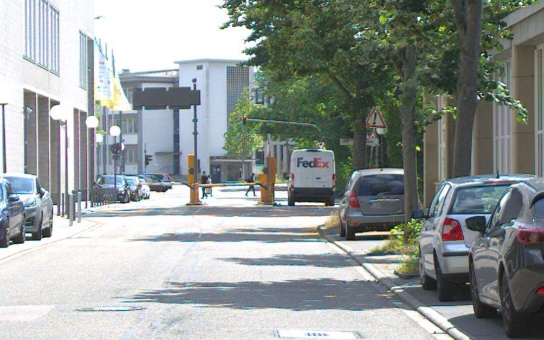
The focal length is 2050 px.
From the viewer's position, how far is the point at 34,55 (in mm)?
77213

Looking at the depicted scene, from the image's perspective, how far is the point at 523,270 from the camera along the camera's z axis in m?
19.0

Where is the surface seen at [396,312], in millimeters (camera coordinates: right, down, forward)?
(1380, 1577, 22748)

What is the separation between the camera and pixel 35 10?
77.7 meters

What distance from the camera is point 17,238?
41.8 m

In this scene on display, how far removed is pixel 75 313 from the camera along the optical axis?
22.4 metres

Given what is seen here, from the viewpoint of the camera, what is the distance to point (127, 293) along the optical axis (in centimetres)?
2596

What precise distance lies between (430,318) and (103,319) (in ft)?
11.7

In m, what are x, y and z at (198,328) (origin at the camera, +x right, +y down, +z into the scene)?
(-0.72, 1.53, 20.02)

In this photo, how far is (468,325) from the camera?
20.5m

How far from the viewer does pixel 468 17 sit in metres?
30.8

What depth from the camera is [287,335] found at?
19.2 metres

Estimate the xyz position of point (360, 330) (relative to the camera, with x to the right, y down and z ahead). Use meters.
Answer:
(0.86, 1.55, 20.03)
